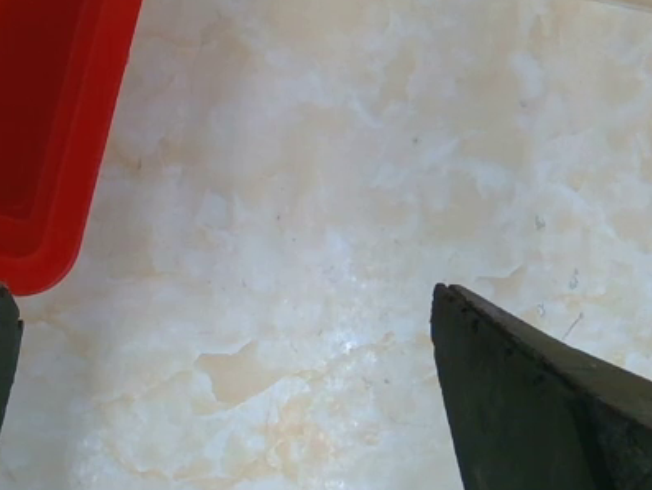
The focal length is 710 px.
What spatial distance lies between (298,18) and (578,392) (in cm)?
27.3

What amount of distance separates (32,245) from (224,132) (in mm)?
119

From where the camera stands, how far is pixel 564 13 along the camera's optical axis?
15.08 inches

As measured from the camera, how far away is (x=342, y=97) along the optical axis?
1.134 feet

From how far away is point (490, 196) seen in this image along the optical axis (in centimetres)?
37.8

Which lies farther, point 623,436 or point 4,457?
point 4,457

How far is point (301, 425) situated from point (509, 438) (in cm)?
24.9

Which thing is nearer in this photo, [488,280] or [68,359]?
[68,359]

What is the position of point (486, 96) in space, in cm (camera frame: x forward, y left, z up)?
(37.2, -8.0, 7.6)

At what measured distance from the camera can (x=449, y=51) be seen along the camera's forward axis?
363 millimetres

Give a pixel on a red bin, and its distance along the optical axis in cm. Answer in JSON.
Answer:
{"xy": [82, 89], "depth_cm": 23.3}

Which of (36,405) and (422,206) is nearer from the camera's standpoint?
(36,405)

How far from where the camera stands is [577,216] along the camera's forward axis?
39.8cm

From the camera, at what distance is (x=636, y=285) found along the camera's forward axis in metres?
0.414

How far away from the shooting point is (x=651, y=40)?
40.3cm

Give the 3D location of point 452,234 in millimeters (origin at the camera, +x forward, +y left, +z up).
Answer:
(373, -62, 6)

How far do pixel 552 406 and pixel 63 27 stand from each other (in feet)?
0.883

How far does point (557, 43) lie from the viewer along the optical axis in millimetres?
383
